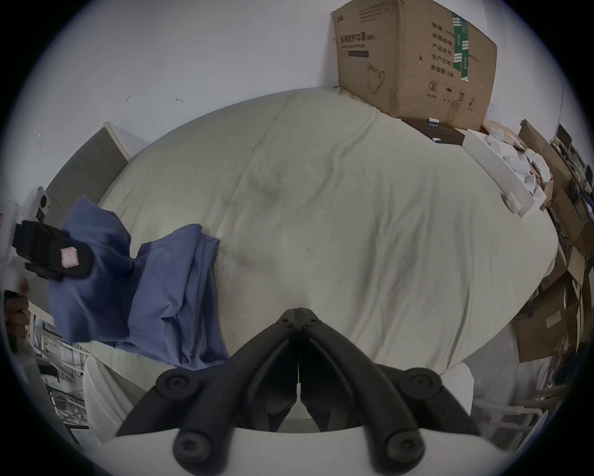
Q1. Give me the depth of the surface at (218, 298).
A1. 191 millimeters.

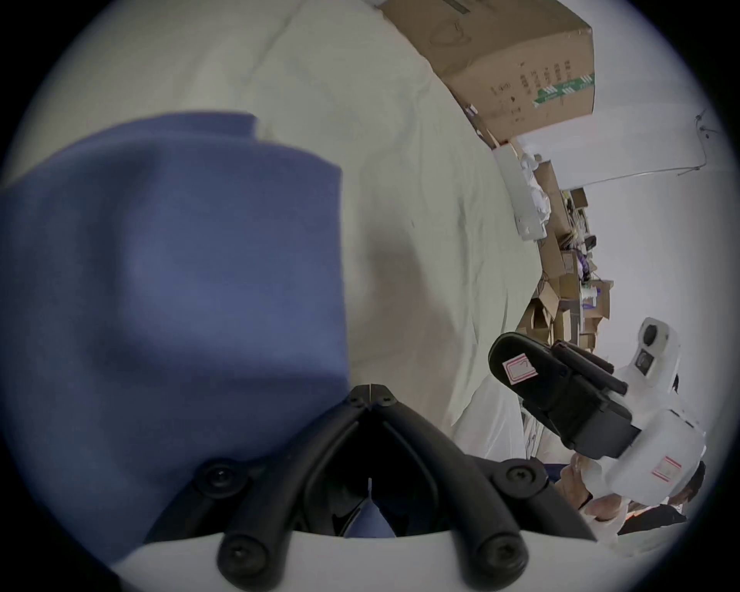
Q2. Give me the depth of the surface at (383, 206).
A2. 134 millimeters.

